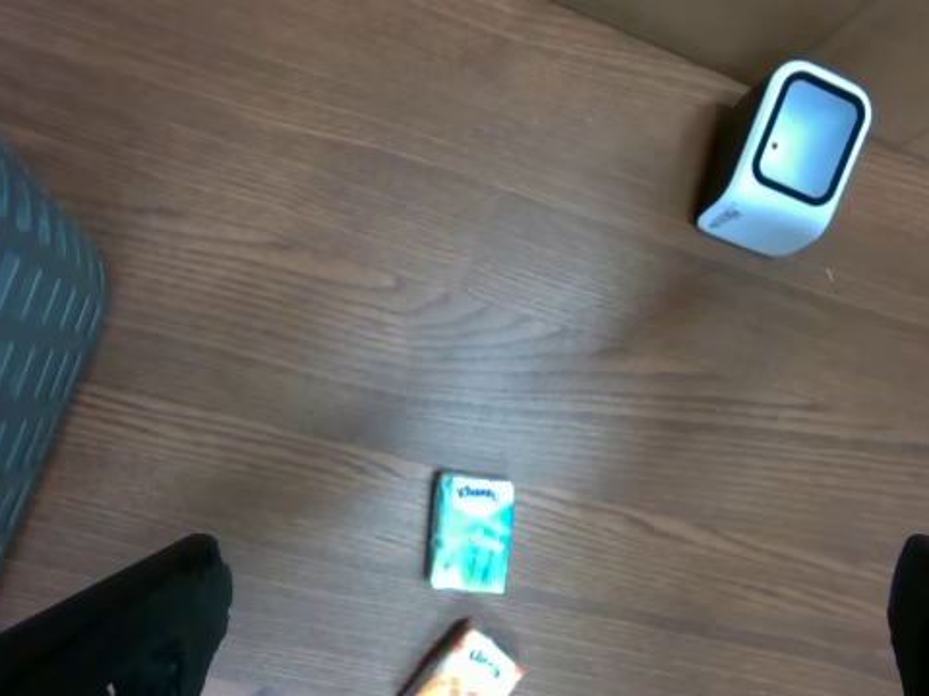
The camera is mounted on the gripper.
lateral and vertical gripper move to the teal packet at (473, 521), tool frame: left: 1.6 inches and down: 8.4 inches
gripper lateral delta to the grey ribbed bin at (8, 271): left: 8.2 inches
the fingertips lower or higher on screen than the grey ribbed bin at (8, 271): lower
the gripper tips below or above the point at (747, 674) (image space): above
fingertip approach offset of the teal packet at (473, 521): 10.0 inches
